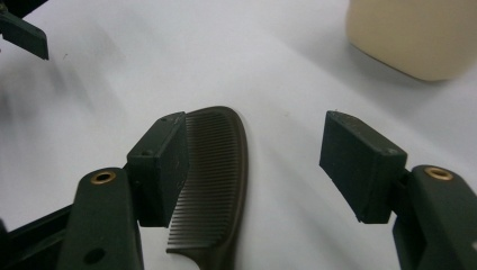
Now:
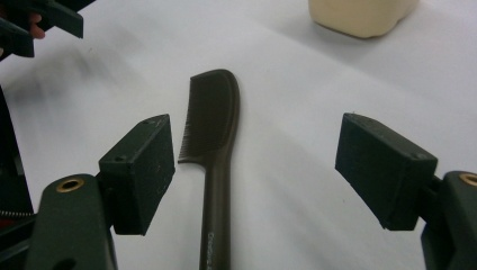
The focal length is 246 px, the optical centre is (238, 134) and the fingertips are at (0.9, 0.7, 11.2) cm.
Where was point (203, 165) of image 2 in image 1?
[197, 264]
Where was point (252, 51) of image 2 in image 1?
[265, 80]
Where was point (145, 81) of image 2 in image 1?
[128, 112]
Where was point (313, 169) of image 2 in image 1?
out of view
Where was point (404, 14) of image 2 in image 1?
out of view
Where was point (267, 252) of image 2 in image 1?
out of view
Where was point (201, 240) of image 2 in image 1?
out of view
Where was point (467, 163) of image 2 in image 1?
out of view
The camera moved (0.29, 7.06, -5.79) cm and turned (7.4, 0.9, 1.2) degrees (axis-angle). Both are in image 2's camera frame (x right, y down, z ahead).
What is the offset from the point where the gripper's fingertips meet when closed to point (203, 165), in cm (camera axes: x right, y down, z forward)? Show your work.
Match in image 1: (197, 264)
Lens distortion: small
Without the rotation = (197, 264) rotated by (-7.4, -0.9, -1.2) degrees = (193, 309)
Parallax in y = 309 - 165 = 144 px
Pixels from centre = 309 - 134 = 175 px
Depth = (focal length × move down - pixels from centre × move ahead) / parallax = (246 × 7.06 - 175 × (-5.79)) / 144 = (1736.76 - (-1013.25)) / 144 = 2750.01 / 144 = 19.1 cm
Right of the camera = (x - centre x) × depth / focal length = (203 - 238) × 19.1 / 246 = -2.7 cm
Down from the camera = (y - centre y) × depth / focal length = (165 - 134) × 19.1 / 246 = 2.4 cm
From the fingertips = (right, down, depth) - fingertips = (-2.7, 2.4, 19.1) - (0.9, 0.7, 11.2) = (-3.6, 1.7, 7.9) cm
Between the fingers? no
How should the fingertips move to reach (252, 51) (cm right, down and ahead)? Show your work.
Match in image 1: (265, 80)
Lens distortion: small
Without the rotation = (265, 80) rotated by (-7.4, -0.9, -1.2) degrees = (260, 112)
Parallax in y = 112 - 51 = 61 px
Pixels from centre = 112 - 134 = -22 px
Depth = (focal length × move down - pixels from centre × move ahead) / parallax = (246 × 7.06 - (-22) × (-5.79)) / 61 = (1736.76 - 127.38) / 61 = 1609.38 / 61 = 26.4 cm
Right of the camera = (x - centre x) × depth / focal length = (252 - 238) × 26.4 / 246 = 1.5 cm
Down from the camera = (y - centre y) × depth / focal length = (51 - 134) × 26.4 / 246 = -8.9 cm
From the fingertips = (right, down, depth) - fingertips = (1.5, -8.9, 26.4) - (0.9, 0.7, 11.2) = (0.6, -9.6, 15.2) cm
Between the fingers? no
